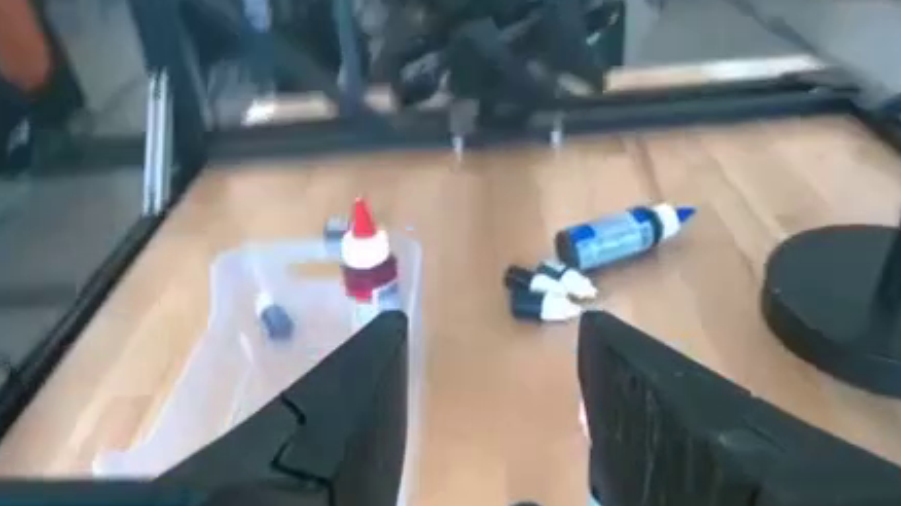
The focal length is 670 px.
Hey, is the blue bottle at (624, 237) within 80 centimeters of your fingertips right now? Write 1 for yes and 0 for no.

1

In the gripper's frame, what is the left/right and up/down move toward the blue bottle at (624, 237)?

13.3 centimeters to the right; 12.1 centimeters down

